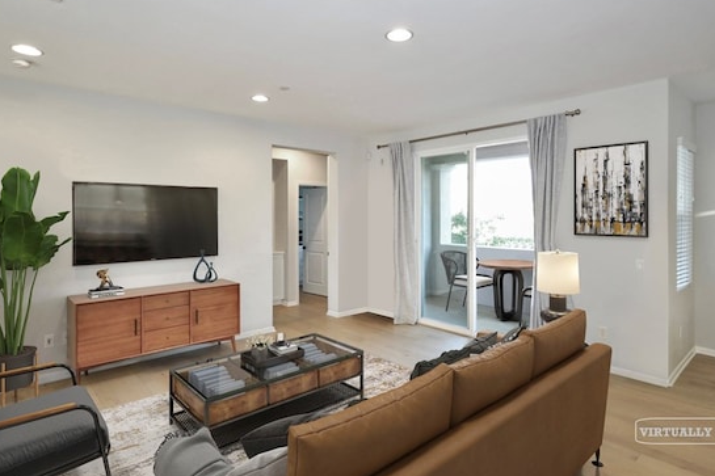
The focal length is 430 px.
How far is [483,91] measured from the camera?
394 centimetres

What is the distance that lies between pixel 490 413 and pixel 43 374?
158 inches

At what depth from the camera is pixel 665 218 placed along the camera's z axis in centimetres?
359

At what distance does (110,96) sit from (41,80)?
0.54 metres

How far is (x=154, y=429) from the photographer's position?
2.95 m

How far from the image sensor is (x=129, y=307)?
12.8 feet

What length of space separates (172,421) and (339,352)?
125cm

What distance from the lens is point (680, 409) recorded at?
3157 mm

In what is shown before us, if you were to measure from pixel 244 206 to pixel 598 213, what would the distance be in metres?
3.77

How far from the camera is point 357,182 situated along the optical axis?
20.6ft

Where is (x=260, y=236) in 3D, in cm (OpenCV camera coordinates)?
(-117, -1, 524)

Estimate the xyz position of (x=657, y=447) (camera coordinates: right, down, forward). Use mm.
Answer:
(1918, 1339, 2668)

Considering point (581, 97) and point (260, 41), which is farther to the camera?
point (581, 97)

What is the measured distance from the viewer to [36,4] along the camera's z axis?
2.42 meters

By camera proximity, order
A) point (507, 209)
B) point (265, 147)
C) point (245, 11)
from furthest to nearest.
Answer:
point (507, 209), point (265, 147), point (245, 11)

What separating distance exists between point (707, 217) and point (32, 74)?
6.41 m

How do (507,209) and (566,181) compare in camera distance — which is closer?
(566,181)

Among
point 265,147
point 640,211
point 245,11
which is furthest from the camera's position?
point 265,147

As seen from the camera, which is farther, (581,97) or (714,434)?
(581,97)

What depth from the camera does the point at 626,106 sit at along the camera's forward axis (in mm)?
3758

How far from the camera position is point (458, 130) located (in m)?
5.12

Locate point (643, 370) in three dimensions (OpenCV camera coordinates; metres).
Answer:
(2.55, 1.18, 3.74)

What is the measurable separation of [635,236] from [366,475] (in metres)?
3.58
